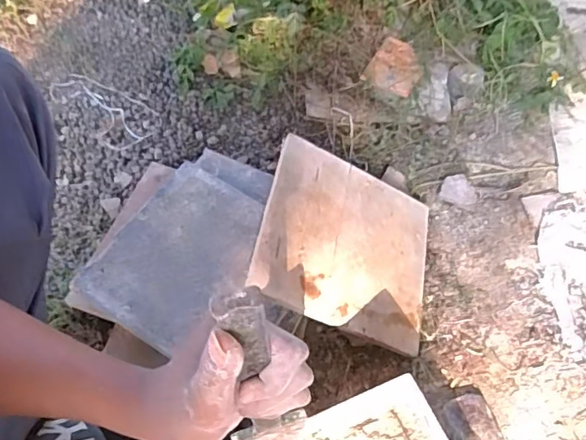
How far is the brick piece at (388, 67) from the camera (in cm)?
87.7
